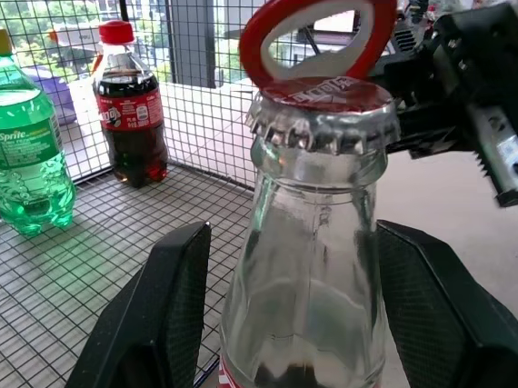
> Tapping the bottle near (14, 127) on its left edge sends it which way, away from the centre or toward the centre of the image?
Toward the centre.
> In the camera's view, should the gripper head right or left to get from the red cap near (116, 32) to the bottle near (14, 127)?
Left.
